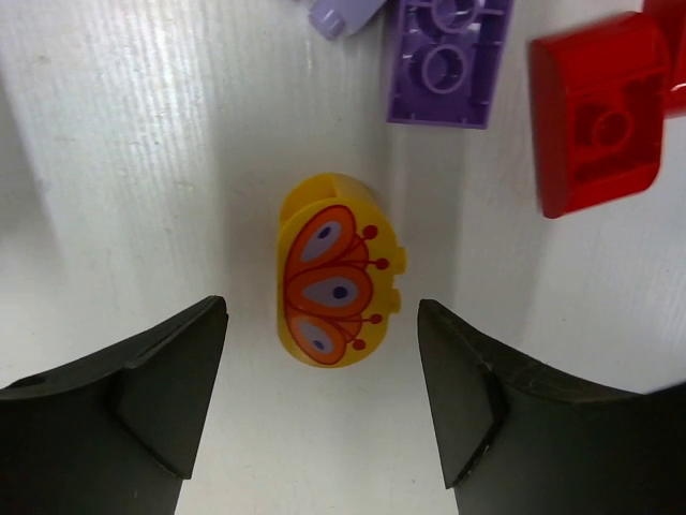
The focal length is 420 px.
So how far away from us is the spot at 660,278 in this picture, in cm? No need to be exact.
19 cm
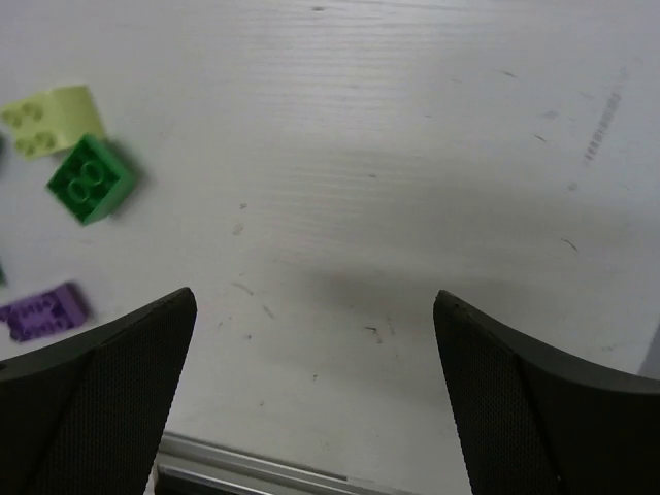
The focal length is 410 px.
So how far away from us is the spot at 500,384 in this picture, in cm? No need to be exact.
9 cm
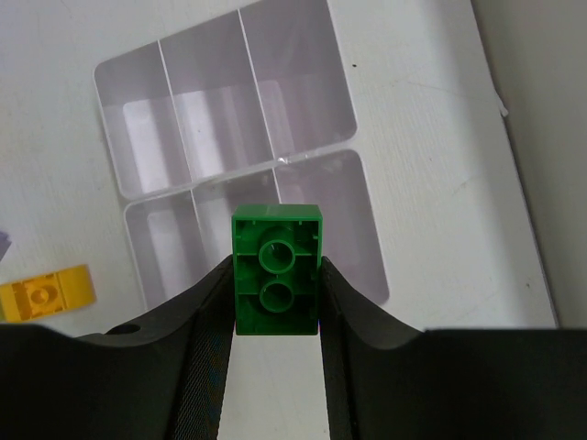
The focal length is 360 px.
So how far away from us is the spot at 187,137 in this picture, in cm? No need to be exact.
31 cm
